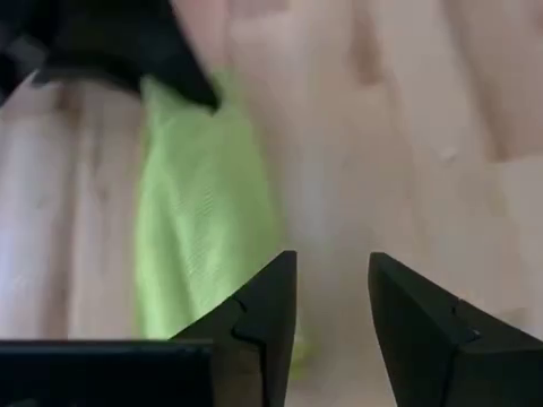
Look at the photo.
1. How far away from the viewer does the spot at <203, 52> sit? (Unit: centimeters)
22.8 centimeters
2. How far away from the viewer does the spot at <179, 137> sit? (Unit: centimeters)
19.4 centimeters
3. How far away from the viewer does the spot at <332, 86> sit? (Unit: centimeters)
20.6 centimeters
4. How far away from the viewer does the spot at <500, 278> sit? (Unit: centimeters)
15.8 centimeters
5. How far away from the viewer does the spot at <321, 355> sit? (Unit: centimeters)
16.3 centimeters
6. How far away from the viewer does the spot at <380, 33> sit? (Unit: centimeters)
21.1 centimeters
